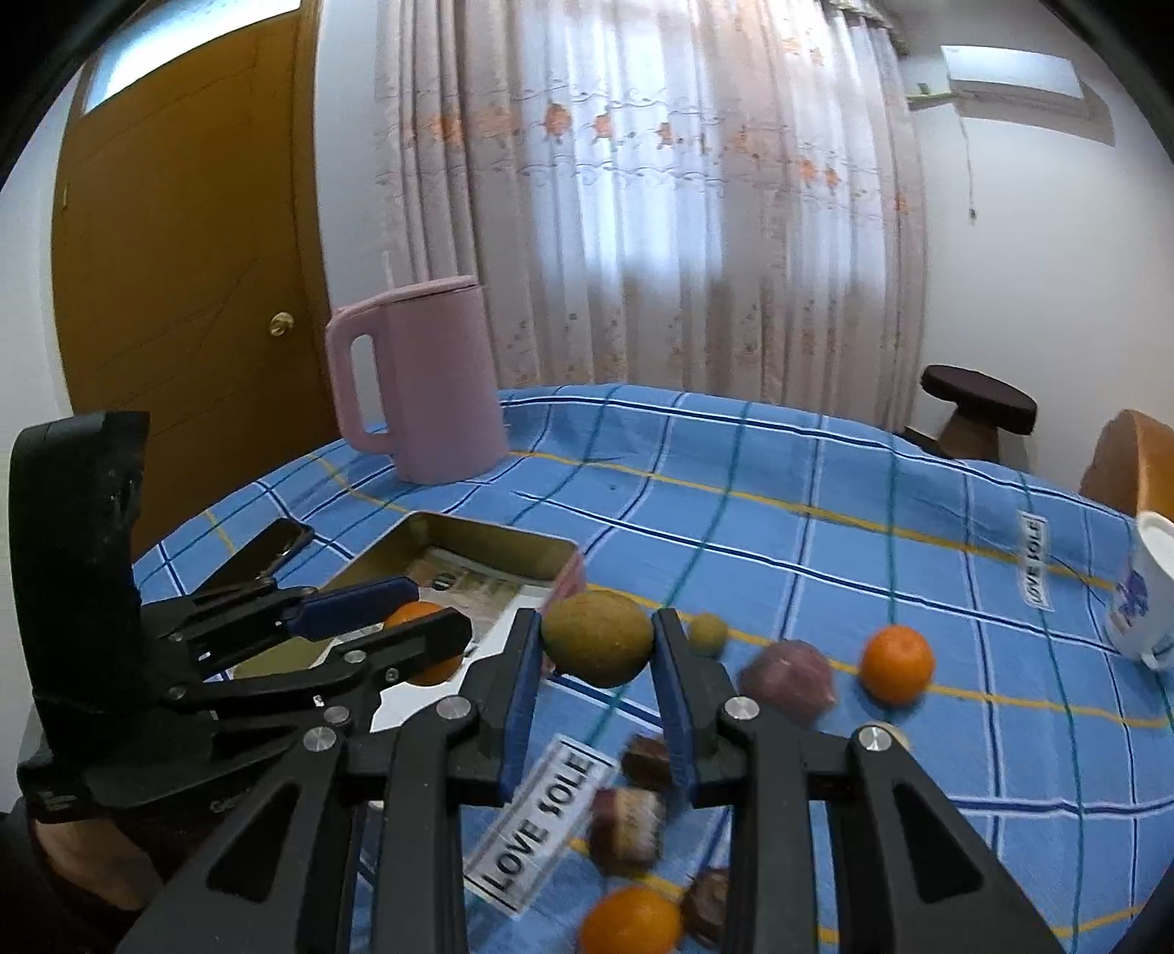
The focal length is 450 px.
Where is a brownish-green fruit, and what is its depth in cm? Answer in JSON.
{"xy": [599, 637], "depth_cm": 10.4}
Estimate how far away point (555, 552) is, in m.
0.30
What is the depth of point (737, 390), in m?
1.40
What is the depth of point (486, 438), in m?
0.48
